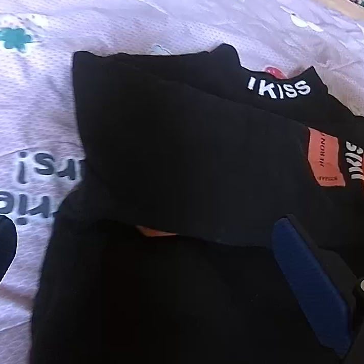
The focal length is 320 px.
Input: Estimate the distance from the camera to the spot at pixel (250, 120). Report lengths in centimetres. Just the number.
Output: 28.3
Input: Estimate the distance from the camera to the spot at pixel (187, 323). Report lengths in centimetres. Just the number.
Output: 17.6
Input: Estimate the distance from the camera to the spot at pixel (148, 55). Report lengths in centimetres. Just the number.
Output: 28.8
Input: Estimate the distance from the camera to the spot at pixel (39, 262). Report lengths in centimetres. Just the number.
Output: 17.3
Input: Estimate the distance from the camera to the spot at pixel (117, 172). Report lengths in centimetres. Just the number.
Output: 20.6
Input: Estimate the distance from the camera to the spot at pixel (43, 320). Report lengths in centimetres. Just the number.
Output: 14.5
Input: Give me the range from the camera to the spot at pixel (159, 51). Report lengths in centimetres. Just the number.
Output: 30.9
